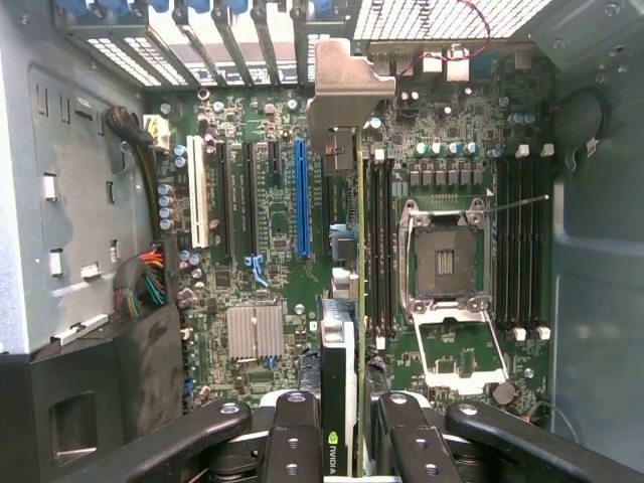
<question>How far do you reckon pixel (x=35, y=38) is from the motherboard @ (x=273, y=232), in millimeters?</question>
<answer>189 millimeters</answer>
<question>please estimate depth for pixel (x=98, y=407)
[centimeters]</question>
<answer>20.2 centimeters</answer>
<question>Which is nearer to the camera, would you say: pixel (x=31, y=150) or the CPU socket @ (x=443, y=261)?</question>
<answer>pixel (x=31, y=150)</answer>
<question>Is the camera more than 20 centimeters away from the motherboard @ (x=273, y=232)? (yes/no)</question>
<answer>yes</answer>
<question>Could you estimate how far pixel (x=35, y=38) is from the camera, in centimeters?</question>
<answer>19.0 centimeters</answer>
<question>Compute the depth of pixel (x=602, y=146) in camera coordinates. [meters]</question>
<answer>0.273 meters</answer>
